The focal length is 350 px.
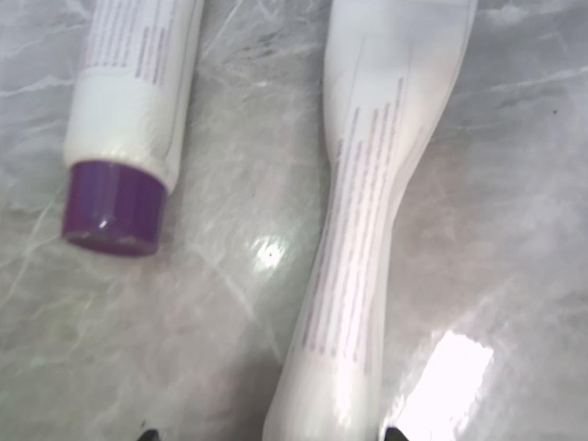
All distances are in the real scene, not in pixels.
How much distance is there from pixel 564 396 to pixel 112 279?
6.12 inches

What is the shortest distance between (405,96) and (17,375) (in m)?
0.149

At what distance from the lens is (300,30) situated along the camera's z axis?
0.476 ft

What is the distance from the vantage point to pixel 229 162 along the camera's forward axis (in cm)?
12.8

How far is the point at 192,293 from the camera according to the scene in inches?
4.53

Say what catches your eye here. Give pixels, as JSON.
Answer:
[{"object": "purple-capped toothpaste tube", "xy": [359, 214]}]

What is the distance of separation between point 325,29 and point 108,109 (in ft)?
0.290

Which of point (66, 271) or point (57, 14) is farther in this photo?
point (57, 14)

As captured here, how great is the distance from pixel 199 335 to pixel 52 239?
0.197ft

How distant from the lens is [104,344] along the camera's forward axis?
0.356 feet

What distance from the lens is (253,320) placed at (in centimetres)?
11.4

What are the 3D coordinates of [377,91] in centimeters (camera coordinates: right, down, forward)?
(2.5, -3.7, 11.4)

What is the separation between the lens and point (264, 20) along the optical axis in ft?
0.477

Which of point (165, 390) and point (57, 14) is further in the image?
point (57, 14)

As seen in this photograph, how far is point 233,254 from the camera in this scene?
0.120 m

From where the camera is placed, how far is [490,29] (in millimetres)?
151

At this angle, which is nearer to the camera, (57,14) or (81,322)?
(81,322)

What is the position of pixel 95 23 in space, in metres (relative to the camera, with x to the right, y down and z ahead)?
(-0.065, -0.059, 0.115)
